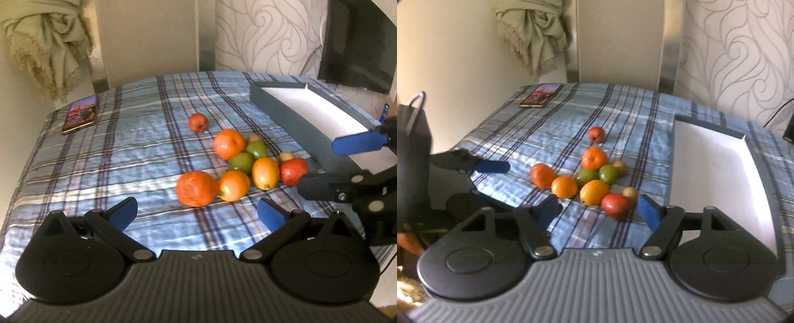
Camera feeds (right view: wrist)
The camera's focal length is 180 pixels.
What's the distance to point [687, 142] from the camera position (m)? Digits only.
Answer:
0.329
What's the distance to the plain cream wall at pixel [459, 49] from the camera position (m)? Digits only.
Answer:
0.350
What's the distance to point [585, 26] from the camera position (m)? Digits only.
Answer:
0.508
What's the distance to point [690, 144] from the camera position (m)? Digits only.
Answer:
0.328
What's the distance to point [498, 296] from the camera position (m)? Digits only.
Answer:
0.033
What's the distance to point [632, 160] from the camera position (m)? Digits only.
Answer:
0.299
